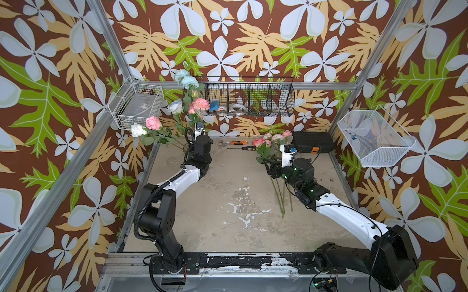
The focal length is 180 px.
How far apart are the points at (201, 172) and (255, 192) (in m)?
0.398
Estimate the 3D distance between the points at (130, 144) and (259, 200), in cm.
75.8
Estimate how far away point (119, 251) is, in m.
0.800
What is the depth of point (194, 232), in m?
0.843
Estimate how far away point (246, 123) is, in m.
1.178
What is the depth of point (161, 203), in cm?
47.6
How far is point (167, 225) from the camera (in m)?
0.490
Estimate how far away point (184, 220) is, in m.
0.892
